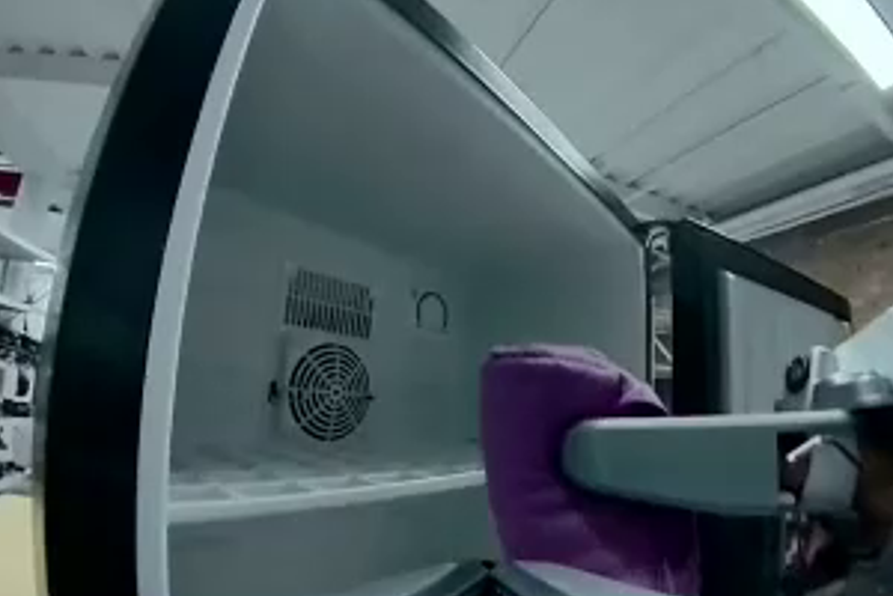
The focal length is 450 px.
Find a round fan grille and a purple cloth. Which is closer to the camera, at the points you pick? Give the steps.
Round fan grille: pixel (331, 400), depth ≈ 36.5 cm
Purple cloth: pixel (537, 388), depth ≈ 17.0 cm
Comparison: 17.0 < 36.5
Closer to the camera: purple cloth
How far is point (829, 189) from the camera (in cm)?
249.7
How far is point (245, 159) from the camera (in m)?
0.26
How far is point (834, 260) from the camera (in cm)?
268.2
